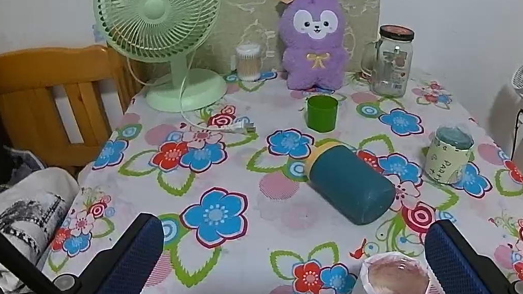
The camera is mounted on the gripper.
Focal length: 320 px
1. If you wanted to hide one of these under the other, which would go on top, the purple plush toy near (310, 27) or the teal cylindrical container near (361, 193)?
the purple plush toy
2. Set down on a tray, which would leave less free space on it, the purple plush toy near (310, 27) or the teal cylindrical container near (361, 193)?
the purple plush toy
